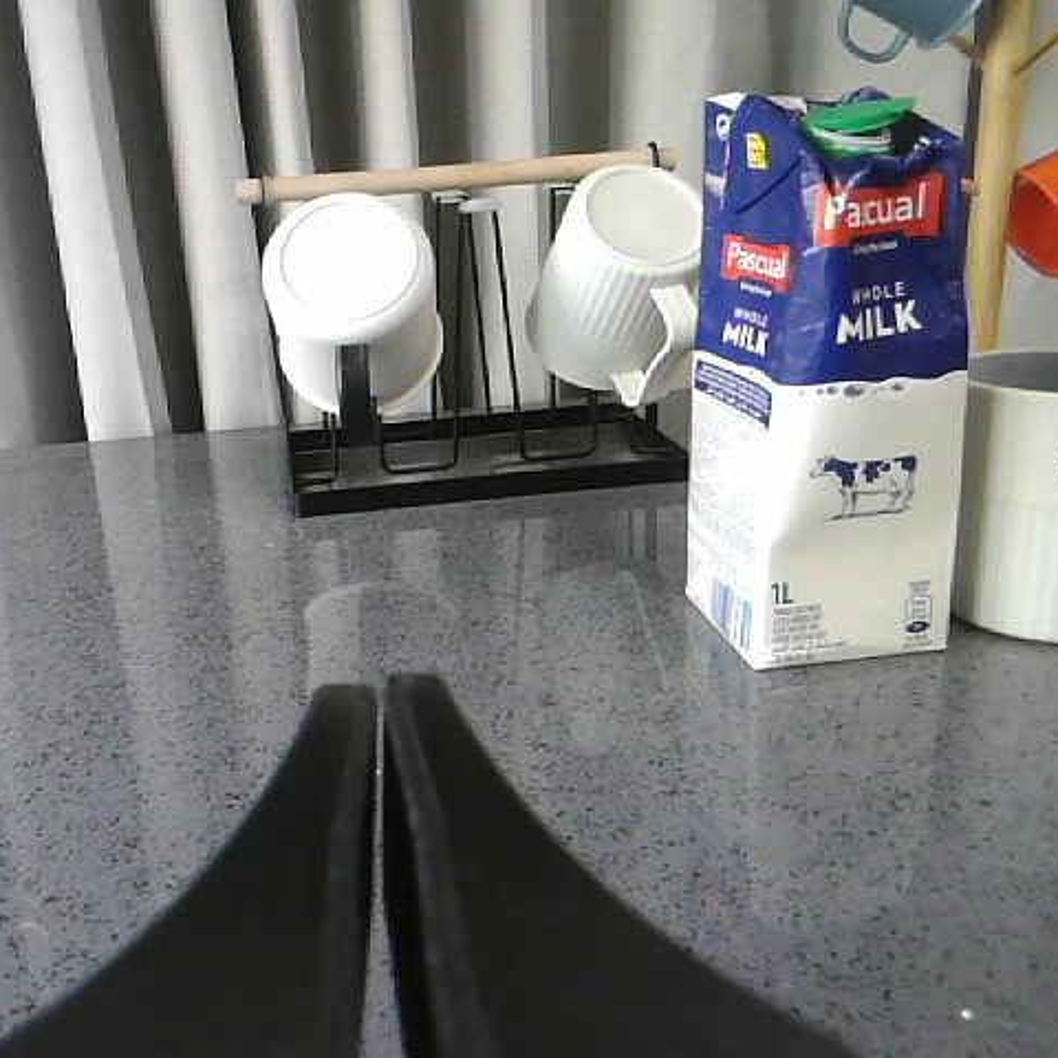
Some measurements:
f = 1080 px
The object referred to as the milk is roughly 19.3 cm long.
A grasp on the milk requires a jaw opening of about 9.7 cm.
